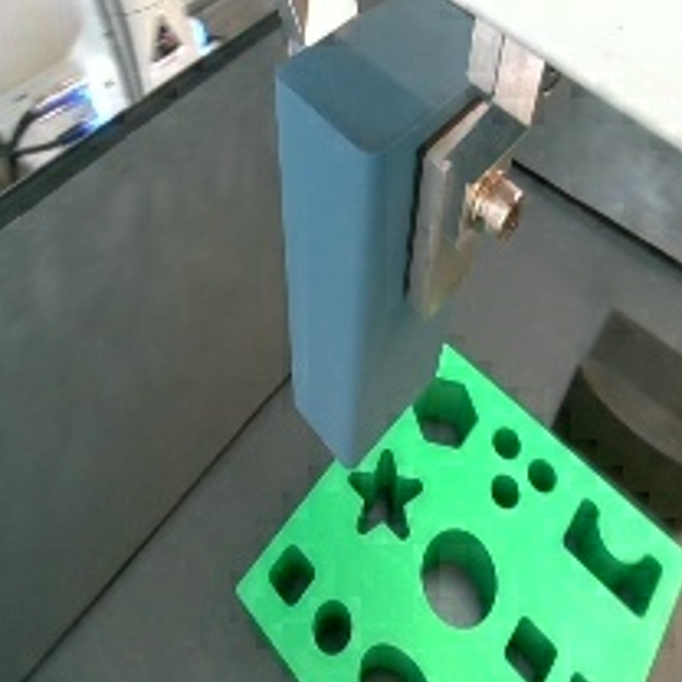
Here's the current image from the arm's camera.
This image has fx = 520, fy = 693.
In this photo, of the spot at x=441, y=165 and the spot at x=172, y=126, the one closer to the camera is the spot at x=441, y=165.
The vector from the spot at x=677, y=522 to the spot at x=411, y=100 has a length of 0.42 m.
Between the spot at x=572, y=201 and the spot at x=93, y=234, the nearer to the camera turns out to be the spot at x=93, y=234.
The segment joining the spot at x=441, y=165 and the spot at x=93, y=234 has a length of 0.36 m.
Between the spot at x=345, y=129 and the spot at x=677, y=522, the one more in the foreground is the spot at x=345, y=129.
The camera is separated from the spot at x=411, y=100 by 0.12 m.
